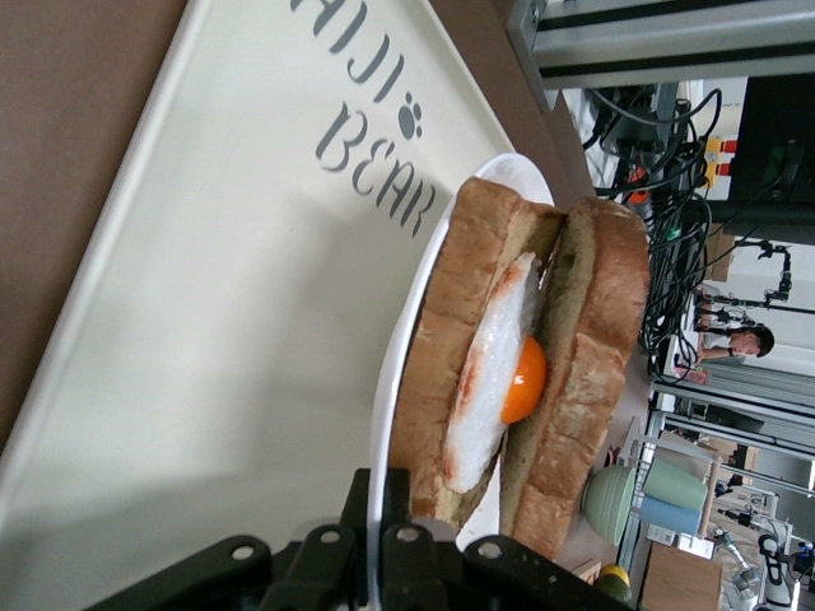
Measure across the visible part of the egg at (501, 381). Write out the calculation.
Physical size ≈ 8.8 cm
Endpoints: (471, 489), (536, 259)
Size in pixels = √((536 - 471)² + (489 - 259)²) = 239 px
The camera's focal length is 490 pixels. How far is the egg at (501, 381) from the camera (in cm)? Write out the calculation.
Depth = focal length × physical size / size in pixels = 490 × 8.8 / 239 = 18.0 cm
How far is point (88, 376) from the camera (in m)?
0.126
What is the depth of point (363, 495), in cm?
14.1
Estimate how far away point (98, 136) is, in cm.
12.2
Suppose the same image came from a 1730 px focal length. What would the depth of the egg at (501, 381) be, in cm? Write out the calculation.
Depth = focal length × physical size / size in pixels = 1730 × 8.8 / 239 = 63.7 cm
